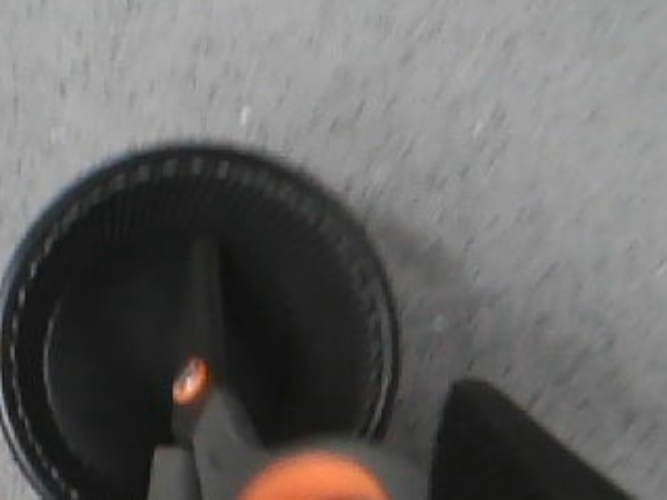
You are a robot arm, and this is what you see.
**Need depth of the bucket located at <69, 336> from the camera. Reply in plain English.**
The distance between the lens and the bucket located at <69, 336> is 23.1 centimetres.

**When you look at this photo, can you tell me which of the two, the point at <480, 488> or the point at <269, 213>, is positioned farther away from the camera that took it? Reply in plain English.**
Of the point at <480, 488> and the point at <269, 213>, the more distant from the viewpoint is the point at <269, 213>.

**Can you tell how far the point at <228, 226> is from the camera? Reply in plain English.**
The point at <228, 226> appears at a camera distance of 24.1 centimetres.

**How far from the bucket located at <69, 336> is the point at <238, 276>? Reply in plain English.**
The actual distance between the point at <238, 276> and the bucket located at <69, 336> is close to 4.3 centimetres.

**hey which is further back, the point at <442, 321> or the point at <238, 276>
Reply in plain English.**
Comparing the point at <238, 276> and the point at <442, 321>, the more distant object is the point at <442, 321>.

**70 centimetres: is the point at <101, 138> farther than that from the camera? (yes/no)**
no

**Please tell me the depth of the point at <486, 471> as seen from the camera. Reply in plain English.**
The point at <486, 471> sits 10.1 centimetres from the camera.

